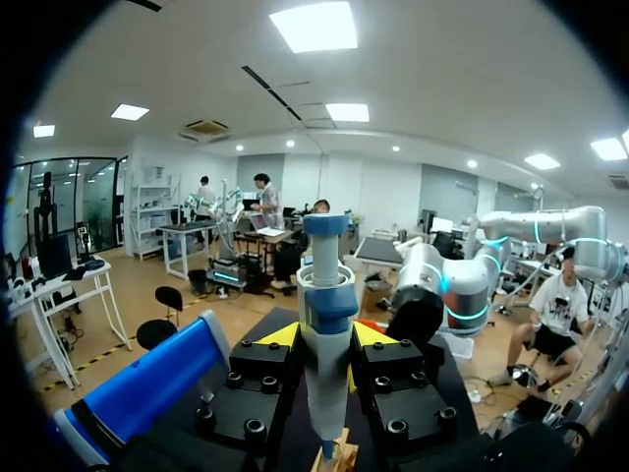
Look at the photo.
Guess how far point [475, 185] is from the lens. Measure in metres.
4.423 metres
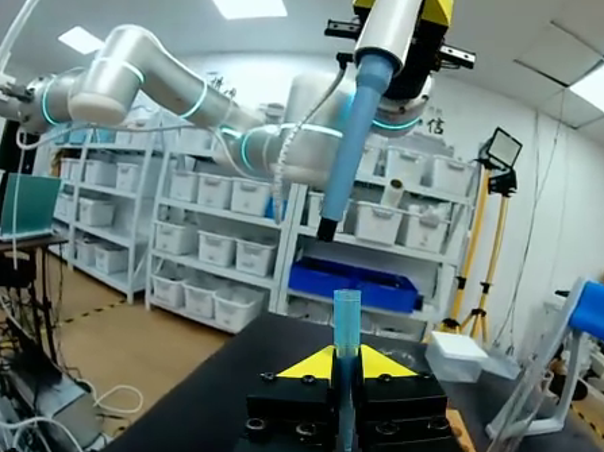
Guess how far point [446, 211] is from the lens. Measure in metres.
1.613 metres
